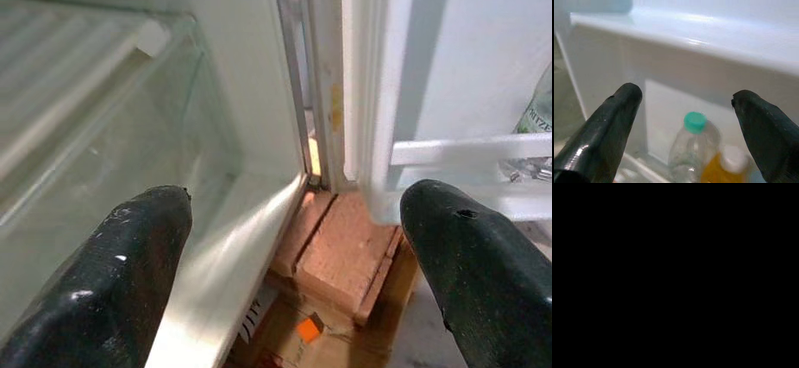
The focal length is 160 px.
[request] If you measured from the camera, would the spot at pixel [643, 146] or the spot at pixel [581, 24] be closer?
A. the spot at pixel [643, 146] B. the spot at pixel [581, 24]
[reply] B. the spot at pixel [581, 24]
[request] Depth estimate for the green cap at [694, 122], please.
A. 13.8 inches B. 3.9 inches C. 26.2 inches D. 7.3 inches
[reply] D. 7.3 inches
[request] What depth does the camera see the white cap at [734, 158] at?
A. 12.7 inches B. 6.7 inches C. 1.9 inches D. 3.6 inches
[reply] B. 6.7 inches
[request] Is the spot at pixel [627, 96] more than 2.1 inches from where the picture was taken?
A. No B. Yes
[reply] B. Yes
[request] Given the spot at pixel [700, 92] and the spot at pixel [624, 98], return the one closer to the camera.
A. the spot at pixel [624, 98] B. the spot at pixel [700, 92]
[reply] A. the spot at pixel [624, 98]
